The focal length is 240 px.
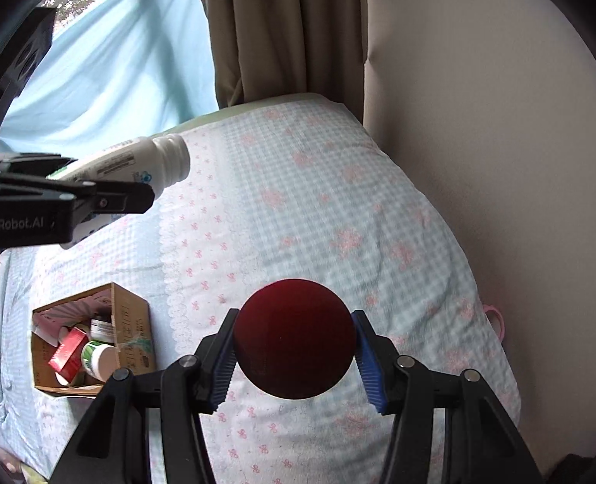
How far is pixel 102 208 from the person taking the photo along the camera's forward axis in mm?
94

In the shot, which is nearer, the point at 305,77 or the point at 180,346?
the point at 180,346

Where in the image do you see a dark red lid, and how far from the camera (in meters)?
(293, 339), 0.086 meters

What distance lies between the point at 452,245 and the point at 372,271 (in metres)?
0.177

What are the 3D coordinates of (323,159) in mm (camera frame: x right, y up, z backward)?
(54, 175, -483)

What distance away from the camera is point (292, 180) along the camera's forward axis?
457 mm

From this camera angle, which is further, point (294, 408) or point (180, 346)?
point (180, 346)

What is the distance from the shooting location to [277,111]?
0.583 metres

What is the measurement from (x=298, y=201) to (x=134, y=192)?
33.7 centimetres

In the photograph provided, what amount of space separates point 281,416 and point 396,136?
2.516ft

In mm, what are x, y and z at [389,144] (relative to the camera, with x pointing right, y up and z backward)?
(304, 326, -703)

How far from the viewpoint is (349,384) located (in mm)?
273

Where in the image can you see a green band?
(99, 357)

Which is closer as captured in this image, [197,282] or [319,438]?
[319,438]

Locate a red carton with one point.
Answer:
[68,353]

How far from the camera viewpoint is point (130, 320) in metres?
0.280

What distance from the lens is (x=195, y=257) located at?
390mm

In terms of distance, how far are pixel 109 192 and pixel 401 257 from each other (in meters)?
0.380

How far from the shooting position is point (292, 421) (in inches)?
9.97

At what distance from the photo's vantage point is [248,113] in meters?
0.579

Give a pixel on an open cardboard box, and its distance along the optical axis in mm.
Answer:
(134, 332), 280 mm
